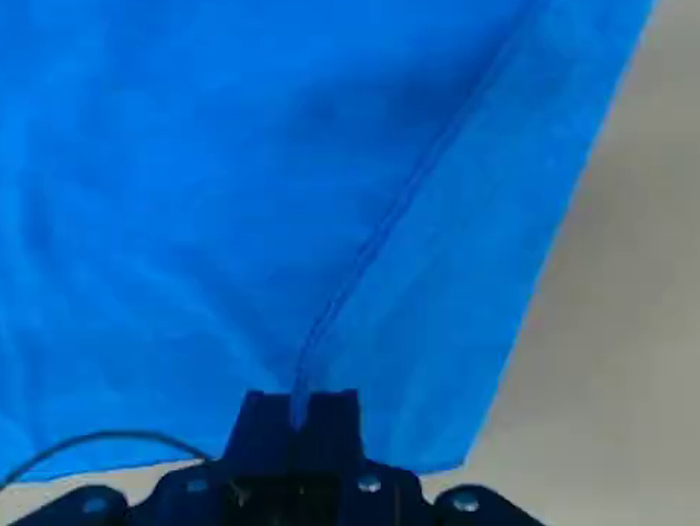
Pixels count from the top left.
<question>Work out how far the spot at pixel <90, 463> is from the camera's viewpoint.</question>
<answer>around 37.6 centimetres</answer>
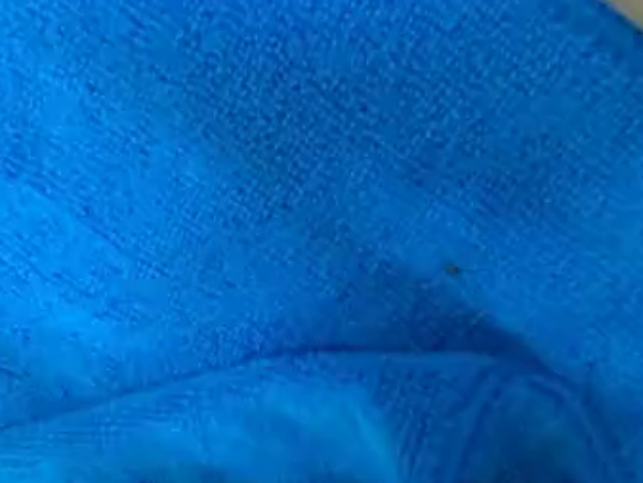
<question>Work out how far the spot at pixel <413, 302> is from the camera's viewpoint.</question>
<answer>around 14.8 centimetres</answer>
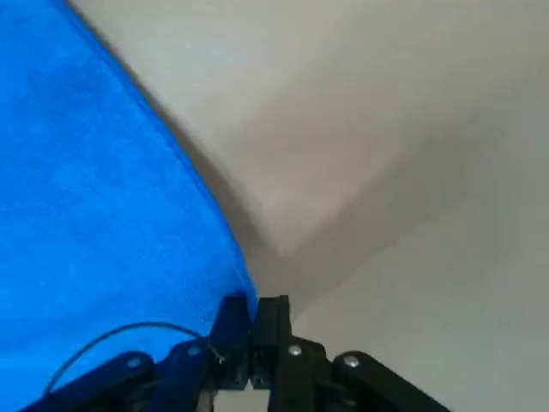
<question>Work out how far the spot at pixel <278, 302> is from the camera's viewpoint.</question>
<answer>around 14.1 centimetres</answer>
